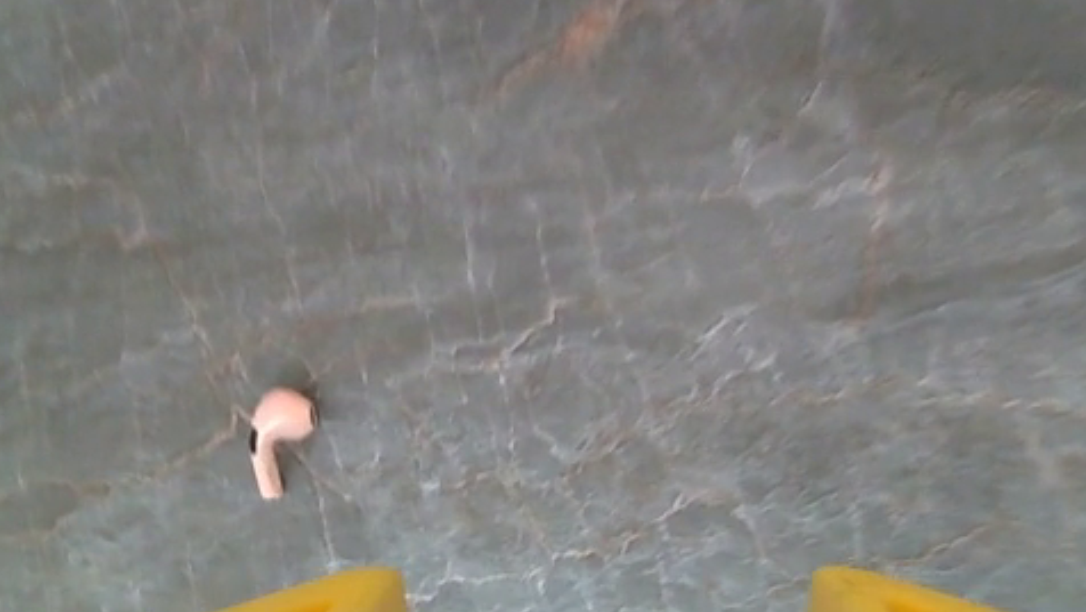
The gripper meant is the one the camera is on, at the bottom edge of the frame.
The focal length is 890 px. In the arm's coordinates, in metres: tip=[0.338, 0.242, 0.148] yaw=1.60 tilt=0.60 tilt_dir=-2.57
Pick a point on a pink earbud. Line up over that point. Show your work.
Pink earbud: pixel (274, 430)
Going straight down, the gripper lands at: (784, 444)
Offset right in the picture ≈ -0.138 m
Offset up in the picture ≈ 0.000 m
Picture right, in the arm's axes = (cos(yaw), sin(yaw)) = (cos(1.60), sin(1.60)) = (-0.029, 1.000)
Picture up, in the arm's axes = (-sin(yaw), cos(yaw)) = (-1.000, -0.029)
Move = offset right * picture right + offset up * picture up = -0.138 * (-0.029, 1.000) + 0.000 * (-1.000, -0.029) = (0.004, -0.138) m
Target = tip + move = (0.338, 0.242) + (0.004, -0.138) = (0.342, 0.104) m
Distance to move = sqrt(0.004^2 + (-0.138)^2) = 0.138 m
Lined up already (within 0.02 m)? 0.138 >= 0.02, so no
